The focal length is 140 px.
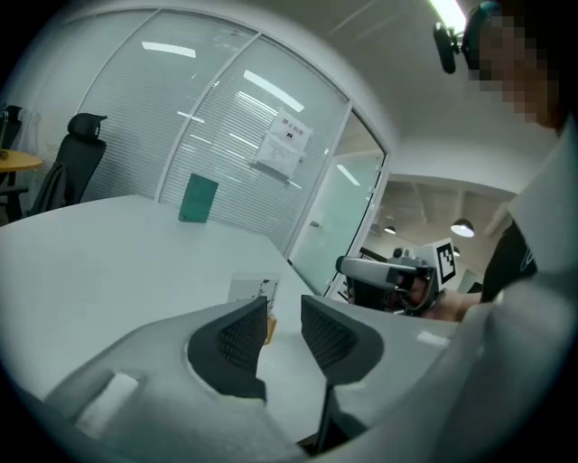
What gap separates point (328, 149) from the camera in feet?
3.788

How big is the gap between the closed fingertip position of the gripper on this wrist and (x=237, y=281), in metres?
0.139

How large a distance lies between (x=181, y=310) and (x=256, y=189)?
0.912 meters

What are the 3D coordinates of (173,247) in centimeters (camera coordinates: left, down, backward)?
(38.8, 6.0, -38.7)

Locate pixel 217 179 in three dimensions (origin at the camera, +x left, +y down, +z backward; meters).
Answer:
(0.485, -0.349, -0.855)

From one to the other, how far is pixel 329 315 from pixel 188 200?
79.0 centimetres

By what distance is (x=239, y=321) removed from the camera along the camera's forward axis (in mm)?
65

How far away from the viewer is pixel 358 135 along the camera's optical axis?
1.558 m

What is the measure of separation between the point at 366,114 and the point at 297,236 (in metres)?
1.719

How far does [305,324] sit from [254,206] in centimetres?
99.6

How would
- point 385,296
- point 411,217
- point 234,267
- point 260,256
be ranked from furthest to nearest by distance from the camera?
point 411,217, point 260,256, point 234,267, point 385,296

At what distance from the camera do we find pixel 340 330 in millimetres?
61

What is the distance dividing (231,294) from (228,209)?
2.779ft

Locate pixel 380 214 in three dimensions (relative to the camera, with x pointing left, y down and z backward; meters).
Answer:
(-3.556, -0.573, -4.589)

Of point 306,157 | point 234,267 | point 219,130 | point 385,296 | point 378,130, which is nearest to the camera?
point 385,296

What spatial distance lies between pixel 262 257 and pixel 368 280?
0.561 m

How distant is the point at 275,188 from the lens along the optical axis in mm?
1050

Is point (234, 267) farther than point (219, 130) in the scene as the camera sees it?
No

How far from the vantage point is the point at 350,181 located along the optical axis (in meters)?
2.000

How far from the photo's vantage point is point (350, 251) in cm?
174.4

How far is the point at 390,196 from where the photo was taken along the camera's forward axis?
4.036 meters

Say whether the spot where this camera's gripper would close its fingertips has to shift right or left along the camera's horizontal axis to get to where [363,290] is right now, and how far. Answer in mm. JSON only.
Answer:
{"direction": "right", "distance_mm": 92}

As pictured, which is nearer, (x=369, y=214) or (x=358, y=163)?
(x=369, y=214)

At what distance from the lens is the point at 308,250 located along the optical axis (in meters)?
2.342

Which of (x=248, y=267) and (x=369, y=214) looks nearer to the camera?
(x=248, y=267)

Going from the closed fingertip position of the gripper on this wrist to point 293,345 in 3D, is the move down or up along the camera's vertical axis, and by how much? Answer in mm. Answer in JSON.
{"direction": "down", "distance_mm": 196}

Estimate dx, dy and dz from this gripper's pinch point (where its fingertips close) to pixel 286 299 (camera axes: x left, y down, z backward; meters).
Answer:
(0.010, 0.166, -0.290)
